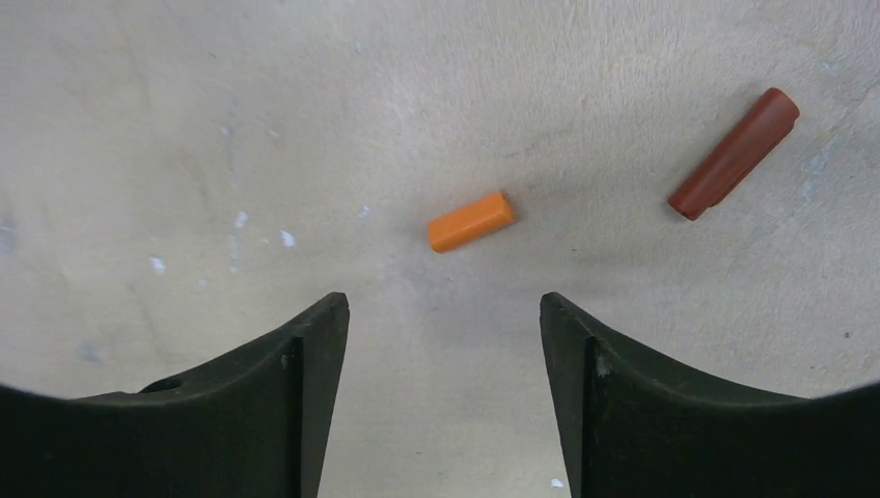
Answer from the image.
At its longest, the orange cap at pixel (474, 220) measures roughly 0.032m.
The estimated width of the orange cap at pixel (474, 220) is 0.012m.
Measured across, the brown cap at pixel (765, 125) comes to 0.013m.
The scene depth at the brown cap at pixel (765, 125) is 0.128m.
